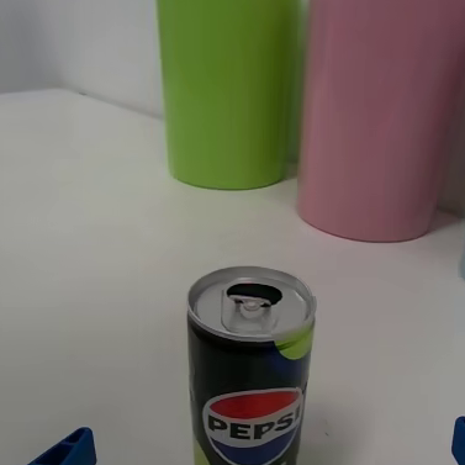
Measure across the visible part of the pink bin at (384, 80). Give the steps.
Physical size ≈ 13.6 cm
Edges: (304, 102), (454, 114)
Size in pixels = √((454 − 304)² + (114 − 102)²) = 150 px
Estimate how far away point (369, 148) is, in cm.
43.0
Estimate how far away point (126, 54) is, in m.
0.81
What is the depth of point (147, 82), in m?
0.80
